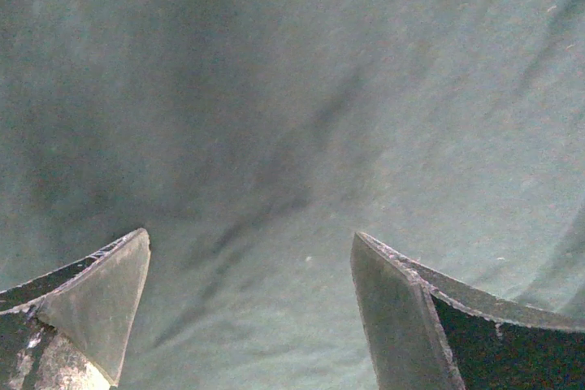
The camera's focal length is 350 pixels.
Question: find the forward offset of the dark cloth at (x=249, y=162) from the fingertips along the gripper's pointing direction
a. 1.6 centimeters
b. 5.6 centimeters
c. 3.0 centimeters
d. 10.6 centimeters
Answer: c

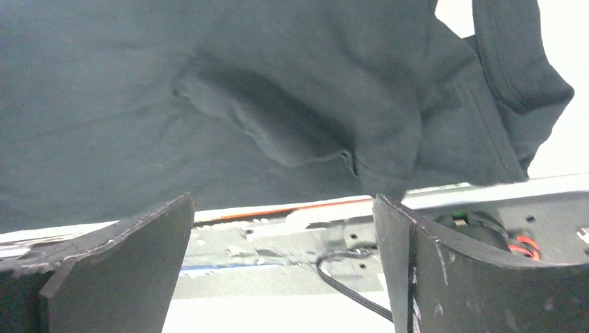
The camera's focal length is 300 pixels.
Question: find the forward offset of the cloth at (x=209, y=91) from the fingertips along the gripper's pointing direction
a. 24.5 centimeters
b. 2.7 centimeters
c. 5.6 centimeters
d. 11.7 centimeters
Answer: d

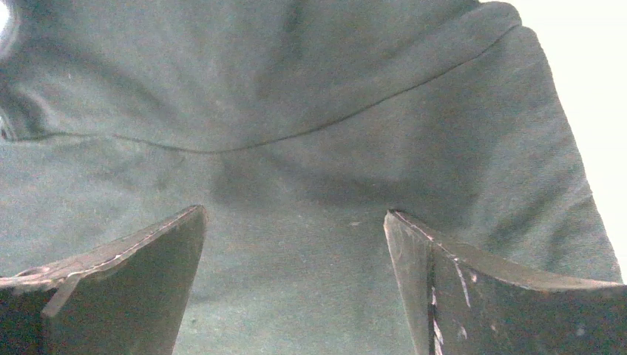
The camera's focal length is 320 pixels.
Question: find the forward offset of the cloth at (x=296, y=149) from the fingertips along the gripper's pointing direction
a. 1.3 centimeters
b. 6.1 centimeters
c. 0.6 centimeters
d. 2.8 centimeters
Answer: d

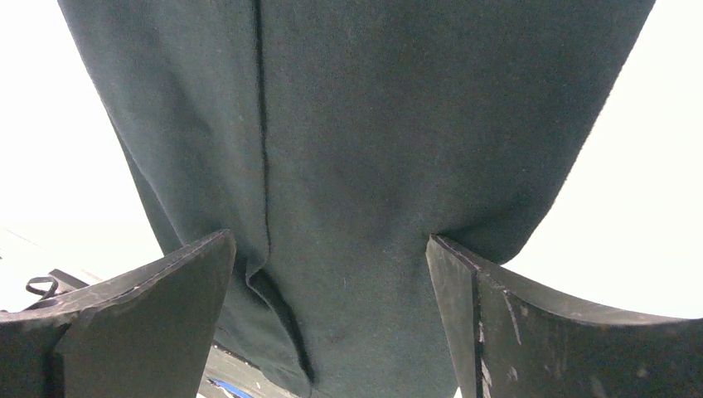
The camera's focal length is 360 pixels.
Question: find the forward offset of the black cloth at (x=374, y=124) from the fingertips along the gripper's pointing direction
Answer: 2.0 centimeters

